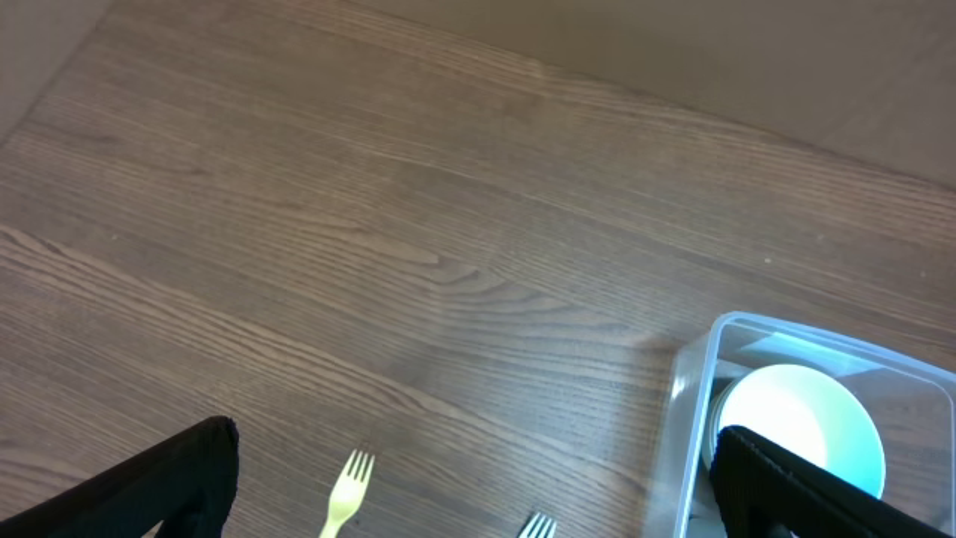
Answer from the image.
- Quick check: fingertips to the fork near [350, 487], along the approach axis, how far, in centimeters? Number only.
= 20.7
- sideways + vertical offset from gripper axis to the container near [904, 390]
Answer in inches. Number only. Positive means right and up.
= 12.6, -6.6
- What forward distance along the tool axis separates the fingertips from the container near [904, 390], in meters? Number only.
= 0.215
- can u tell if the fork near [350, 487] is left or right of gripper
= left
